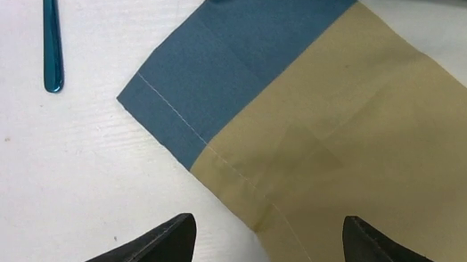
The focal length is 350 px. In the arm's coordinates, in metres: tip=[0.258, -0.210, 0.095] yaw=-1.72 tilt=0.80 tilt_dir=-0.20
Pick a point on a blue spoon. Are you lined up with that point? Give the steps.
Blue spoon: pixel (52, 38)
Spot straight below the gripper: (267, 199)
Error right in the image: about -0.133 m
Error up in the image: about 0.099 m
Image right, in the arm's axes = (cos(yaw), sin(yaw)) = (cos(-1.72), sin(-1.72)) = (-0.149, -0.989)
Image up, in the arm's axes = (-sin(yaw), cos(yaw)) = (0.989, -0.149)
Move = error right * image right + error up * image up = -0.133 * (-0.149, -0.989) + 0.099 * (0.989, -0.149) = (0.118, 0.117) m
Goal = tip + move = (0.258, -0.210) + (0.118, 0.117) = (0.376, -0.093) m
Length of the move = sqrt(0.118^2 + 0.117^2) = 0.166 m
Lined up (within 0.02 m)? 0.166 >= 0.02, so no
